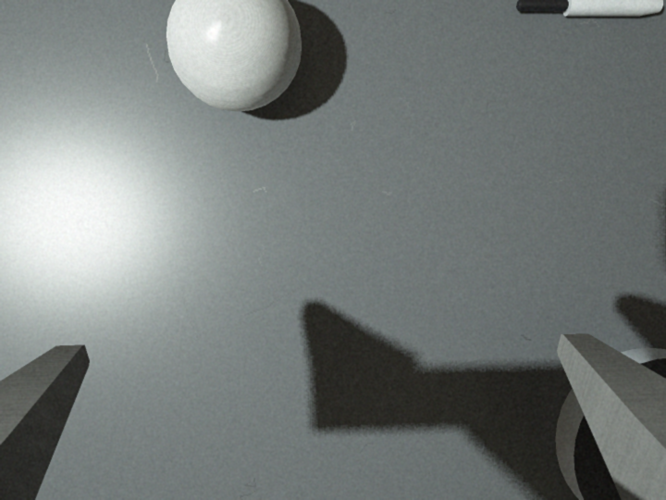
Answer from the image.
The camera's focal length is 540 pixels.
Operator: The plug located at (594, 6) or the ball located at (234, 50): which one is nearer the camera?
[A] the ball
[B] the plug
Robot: A
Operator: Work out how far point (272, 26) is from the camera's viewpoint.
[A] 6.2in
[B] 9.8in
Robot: A
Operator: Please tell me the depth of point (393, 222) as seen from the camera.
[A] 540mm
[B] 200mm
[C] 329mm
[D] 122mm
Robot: B
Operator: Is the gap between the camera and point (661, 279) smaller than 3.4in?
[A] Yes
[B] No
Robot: B
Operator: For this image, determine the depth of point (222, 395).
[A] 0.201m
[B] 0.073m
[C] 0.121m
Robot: A
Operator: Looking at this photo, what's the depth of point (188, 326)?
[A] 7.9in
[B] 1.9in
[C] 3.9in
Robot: A
